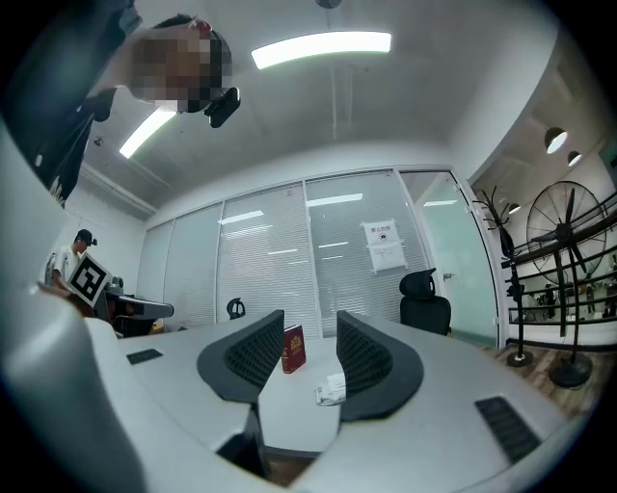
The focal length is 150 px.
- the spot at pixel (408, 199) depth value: 4.3 feet
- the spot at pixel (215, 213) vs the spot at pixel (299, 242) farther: the spot at pixel (215, 213)
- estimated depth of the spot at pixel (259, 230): 4.9 feet
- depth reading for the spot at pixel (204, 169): 6.8 feet
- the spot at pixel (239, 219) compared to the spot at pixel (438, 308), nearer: the spot at pixel (438, 308)
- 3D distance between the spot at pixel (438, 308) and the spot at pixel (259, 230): 5.1 feet
